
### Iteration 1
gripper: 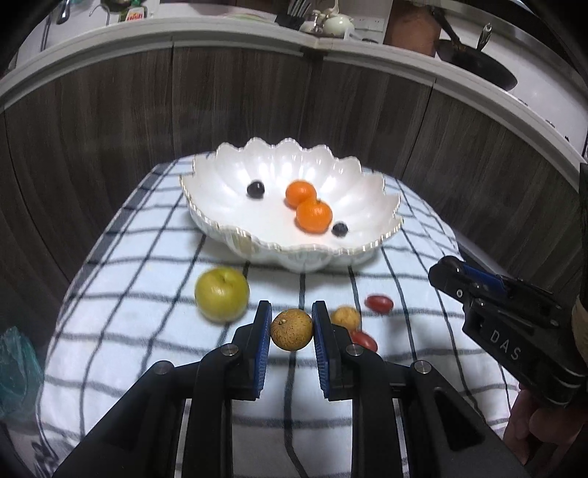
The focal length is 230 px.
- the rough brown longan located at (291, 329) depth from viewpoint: 103 mm.
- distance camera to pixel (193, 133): 459 mm.
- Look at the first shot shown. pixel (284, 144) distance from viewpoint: 372 mm.

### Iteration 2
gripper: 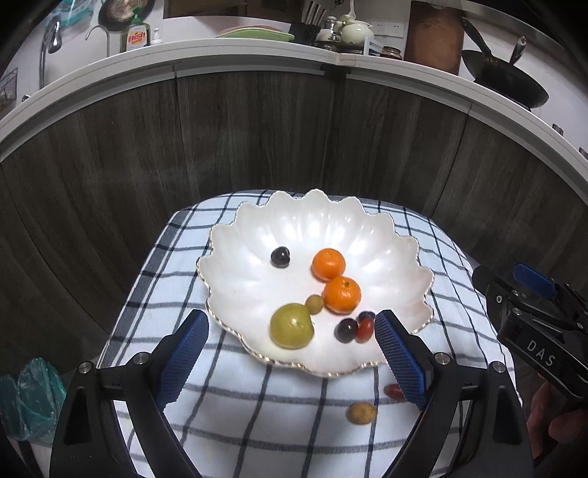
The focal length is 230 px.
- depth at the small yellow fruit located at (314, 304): 260 mm.
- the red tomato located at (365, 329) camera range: 232 mm.
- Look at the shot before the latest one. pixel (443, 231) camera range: 356 mm.
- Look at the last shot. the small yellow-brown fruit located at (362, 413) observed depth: 169 mm.

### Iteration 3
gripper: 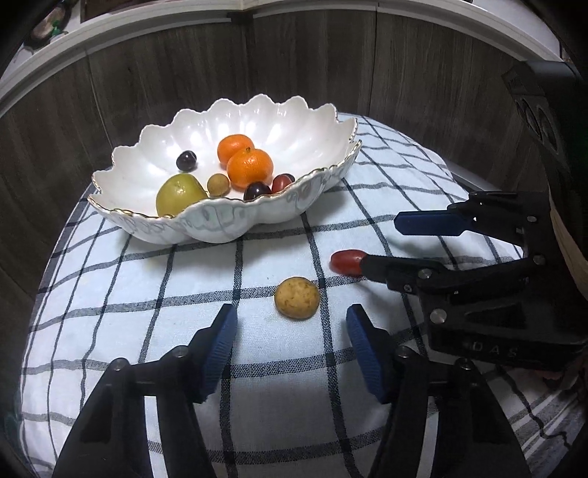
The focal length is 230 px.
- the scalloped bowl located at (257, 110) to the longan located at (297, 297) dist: 287 mm.
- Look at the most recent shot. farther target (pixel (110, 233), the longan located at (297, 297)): Pixel (110, 233).
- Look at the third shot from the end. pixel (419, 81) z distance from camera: 363 mm.

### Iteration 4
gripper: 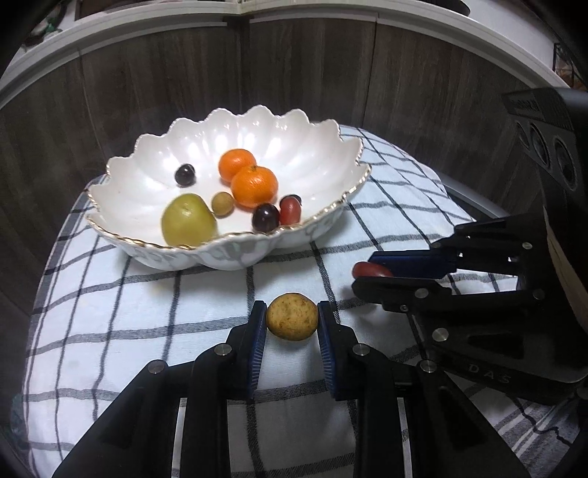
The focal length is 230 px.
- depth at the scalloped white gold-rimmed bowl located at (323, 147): 252 mm.
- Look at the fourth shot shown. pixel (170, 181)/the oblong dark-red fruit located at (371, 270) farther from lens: Pixel (170, 181).
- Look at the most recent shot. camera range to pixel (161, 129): 420 mm.
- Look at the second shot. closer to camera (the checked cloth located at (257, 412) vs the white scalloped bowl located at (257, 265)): The checked cloth.
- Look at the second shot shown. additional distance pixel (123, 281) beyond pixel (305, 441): 290 mm.
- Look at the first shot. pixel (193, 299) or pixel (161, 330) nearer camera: Pixel (161, 330).
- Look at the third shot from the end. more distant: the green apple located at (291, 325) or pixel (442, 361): The green apple located at (291, 325).
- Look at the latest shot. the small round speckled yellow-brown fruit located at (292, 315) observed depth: 108 mm.
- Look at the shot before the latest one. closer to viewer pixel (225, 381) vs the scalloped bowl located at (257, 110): Pixel (225, 381).
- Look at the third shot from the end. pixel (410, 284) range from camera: 264 mm.
